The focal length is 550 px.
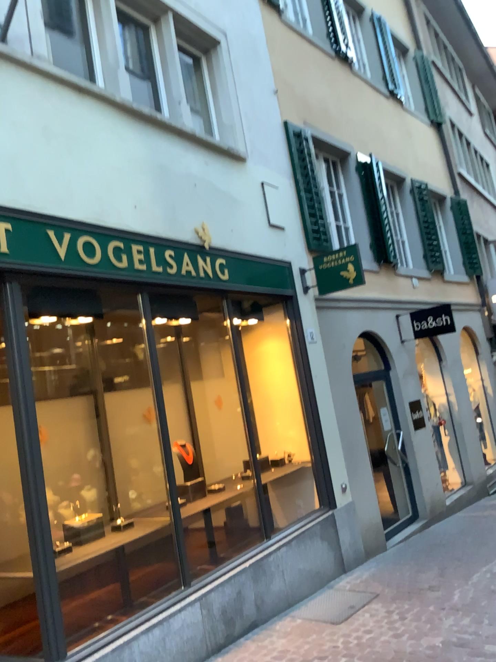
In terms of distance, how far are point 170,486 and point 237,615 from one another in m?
1.11

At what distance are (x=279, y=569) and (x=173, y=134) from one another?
3927mm

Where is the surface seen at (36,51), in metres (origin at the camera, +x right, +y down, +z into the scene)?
(-1.46, -1.88, 3.82)

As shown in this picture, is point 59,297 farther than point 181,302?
No

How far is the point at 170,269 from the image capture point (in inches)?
178

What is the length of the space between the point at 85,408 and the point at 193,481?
1.12 m

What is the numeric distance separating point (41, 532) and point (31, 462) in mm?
395

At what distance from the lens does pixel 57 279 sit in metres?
3.61

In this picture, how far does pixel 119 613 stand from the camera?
3924 mm

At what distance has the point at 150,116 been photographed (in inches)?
185

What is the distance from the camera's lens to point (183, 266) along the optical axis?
15.3 ft

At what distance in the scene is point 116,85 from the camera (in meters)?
4.47

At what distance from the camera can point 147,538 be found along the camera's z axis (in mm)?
4047

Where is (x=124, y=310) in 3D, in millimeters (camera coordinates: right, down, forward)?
(-931, -102, 4191)

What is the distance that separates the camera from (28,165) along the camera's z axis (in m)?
3.54

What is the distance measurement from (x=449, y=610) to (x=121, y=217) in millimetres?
3860

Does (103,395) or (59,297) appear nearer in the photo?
(59,297)

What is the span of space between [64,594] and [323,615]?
203cm

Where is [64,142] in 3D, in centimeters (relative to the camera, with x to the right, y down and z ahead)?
(-127, -127, 386)

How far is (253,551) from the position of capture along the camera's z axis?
4.63 metres
